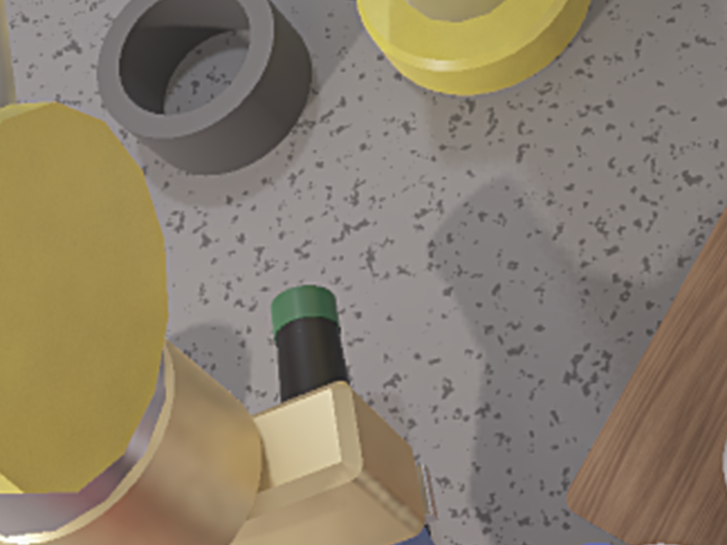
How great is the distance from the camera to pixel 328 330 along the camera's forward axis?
641mm

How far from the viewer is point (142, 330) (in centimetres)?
38.6

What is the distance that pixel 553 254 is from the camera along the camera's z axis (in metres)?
0.690

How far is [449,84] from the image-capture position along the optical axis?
2.383 feet

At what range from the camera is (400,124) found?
0.749m
